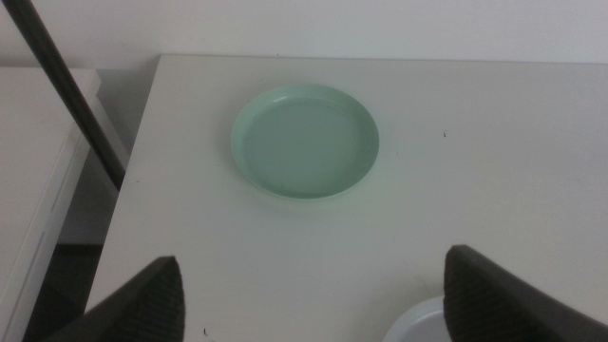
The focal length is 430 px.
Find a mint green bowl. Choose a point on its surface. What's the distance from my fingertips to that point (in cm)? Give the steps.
Where the fingertips would meet: pixel (318, 283), depth ≈ 11.9 cm
Mint green bowl: pixel (305, 142), depth ≈ 56.0 cm
Forward = object depth - fingertip depth = 56.0 - 11.9 = 44.1 cm
Right of the fingertips ≈ -0.2 cm
Down from the fingertips ≈ -6.8 cm
Distance = √(forward² + right² + down²) = √(44.1² + (-0.2)² + (-6.8)²) = 44.6 cm
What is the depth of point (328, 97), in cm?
59.8
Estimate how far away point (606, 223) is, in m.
0.49
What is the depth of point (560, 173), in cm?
53.7
